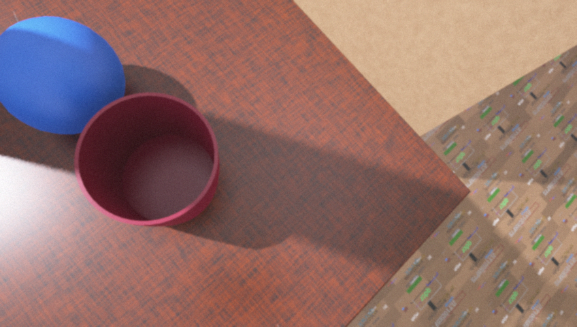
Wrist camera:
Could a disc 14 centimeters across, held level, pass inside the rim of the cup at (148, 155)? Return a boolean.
false
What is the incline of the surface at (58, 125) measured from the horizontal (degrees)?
77
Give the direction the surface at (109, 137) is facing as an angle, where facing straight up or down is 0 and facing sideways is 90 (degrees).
88
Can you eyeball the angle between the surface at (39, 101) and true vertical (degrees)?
40
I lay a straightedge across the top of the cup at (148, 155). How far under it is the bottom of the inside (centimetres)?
6
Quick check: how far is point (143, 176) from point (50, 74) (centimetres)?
8
